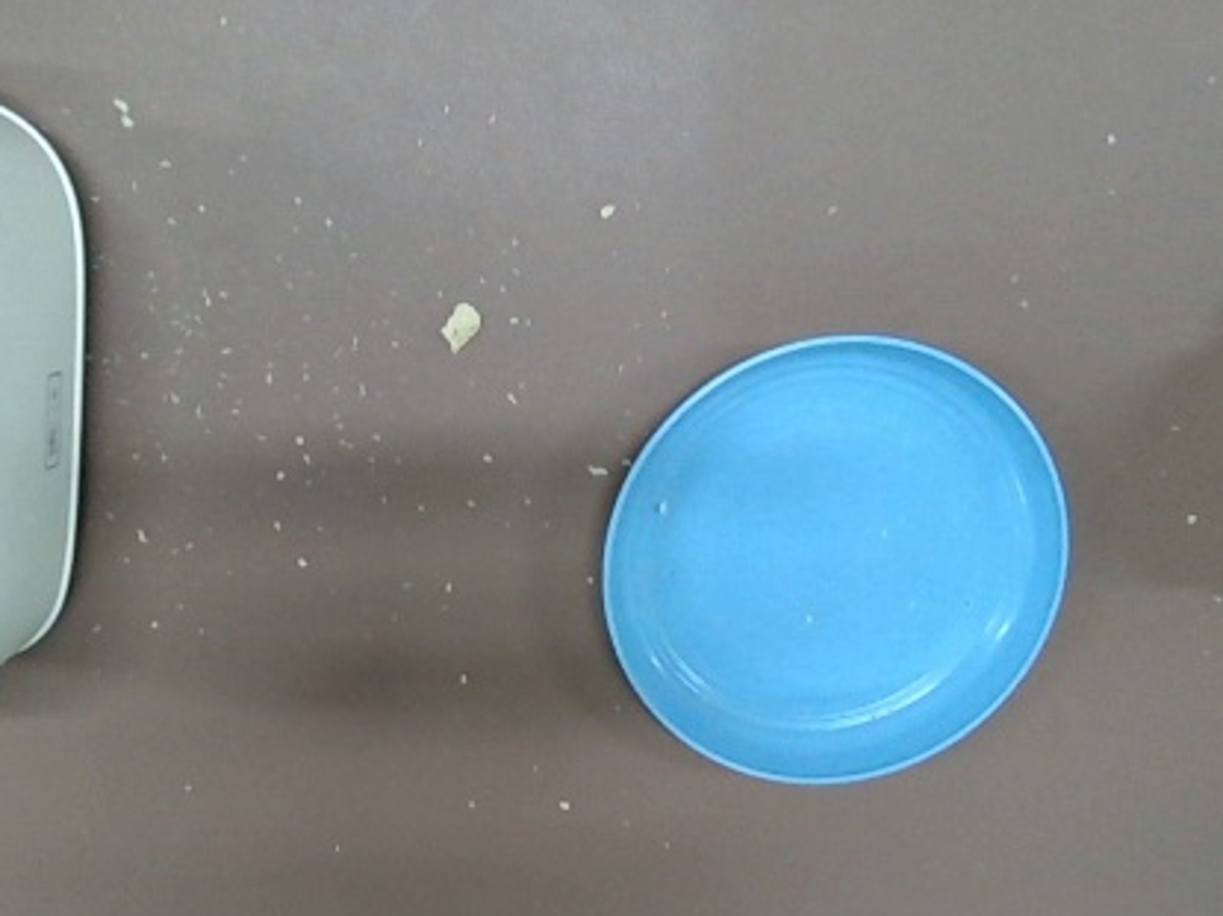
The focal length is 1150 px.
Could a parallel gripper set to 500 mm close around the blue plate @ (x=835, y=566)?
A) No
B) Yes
B
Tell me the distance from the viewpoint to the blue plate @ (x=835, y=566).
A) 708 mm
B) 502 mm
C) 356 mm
B
